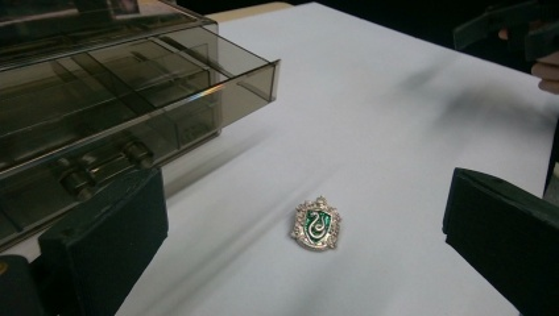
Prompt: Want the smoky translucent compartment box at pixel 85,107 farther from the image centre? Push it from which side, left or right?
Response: right

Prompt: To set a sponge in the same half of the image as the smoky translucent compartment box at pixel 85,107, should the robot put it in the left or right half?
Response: left

